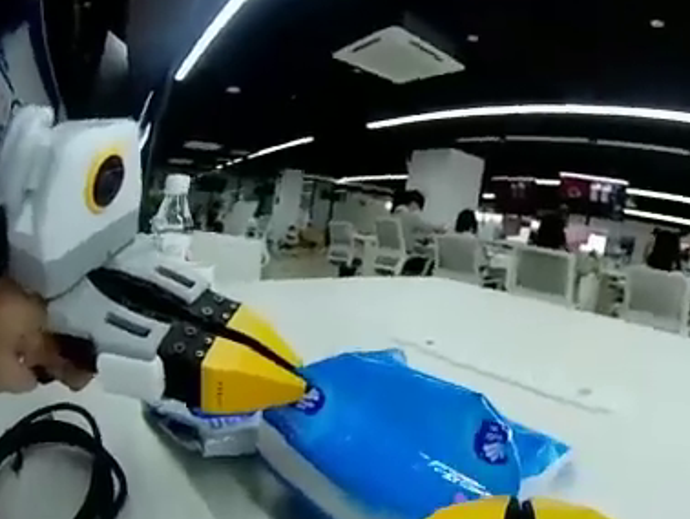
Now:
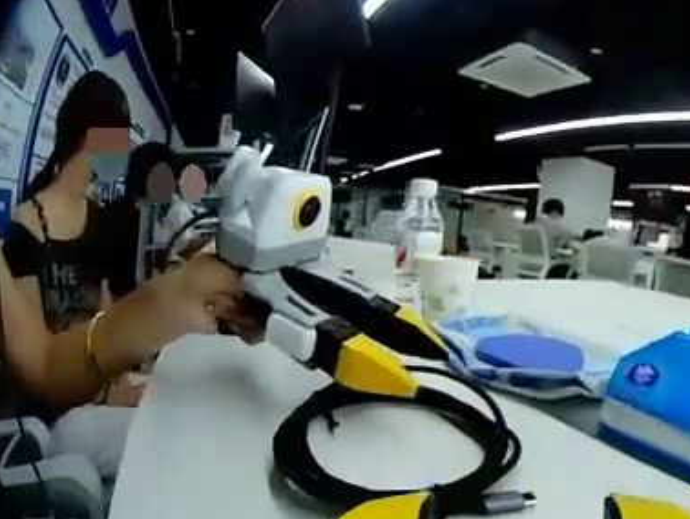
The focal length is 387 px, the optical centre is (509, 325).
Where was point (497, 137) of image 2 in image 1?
[369, 125]
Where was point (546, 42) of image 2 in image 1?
[422, 28]
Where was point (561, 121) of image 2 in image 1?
[433, 110]
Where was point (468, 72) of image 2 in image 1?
[342, 56]
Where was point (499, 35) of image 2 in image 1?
[375, 18]
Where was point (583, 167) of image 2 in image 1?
[452, 158]
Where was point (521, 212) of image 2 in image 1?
[389, 204]
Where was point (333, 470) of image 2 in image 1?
out of view
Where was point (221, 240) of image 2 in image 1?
moved
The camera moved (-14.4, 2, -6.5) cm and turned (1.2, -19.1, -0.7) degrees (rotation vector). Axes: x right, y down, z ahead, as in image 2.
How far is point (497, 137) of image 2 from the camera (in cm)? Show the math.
Match in image 1: (369, 125)
Lens distortion: too large to triangulate
Estimated depth ≈ 451.4 cm
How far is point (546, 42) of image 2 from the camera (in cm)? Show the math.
Match in image 1: (422, 28)
Lens distortion: too large to triangulate
Estimated depth ≈ 257.7 cm
